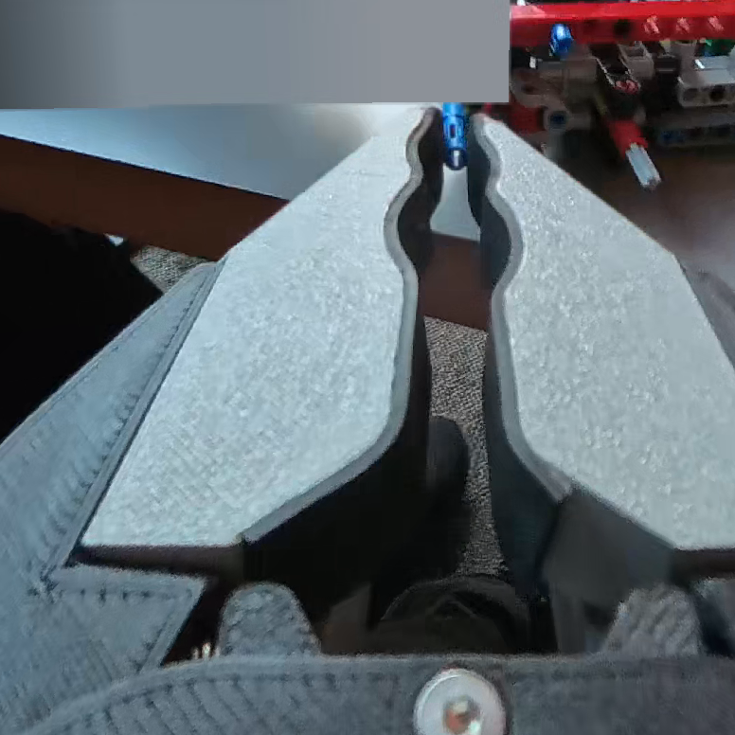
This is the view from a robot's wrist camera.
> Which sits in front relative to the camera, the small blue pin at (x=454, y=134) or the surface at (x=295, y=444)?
The surface at (x=295, y=444).
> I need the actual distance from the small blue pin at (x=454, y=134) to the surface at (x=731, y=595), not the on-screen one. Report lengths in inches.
3.5 in.
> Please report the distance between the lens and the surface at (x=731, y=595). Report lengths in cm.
6.4 cm.
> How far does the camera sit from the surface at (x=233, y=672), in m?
0.060 m.
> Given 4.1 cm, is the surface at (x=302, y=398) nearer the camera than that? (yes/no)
No.
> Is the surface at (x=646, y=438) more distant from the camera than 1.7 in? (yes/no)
Yes.
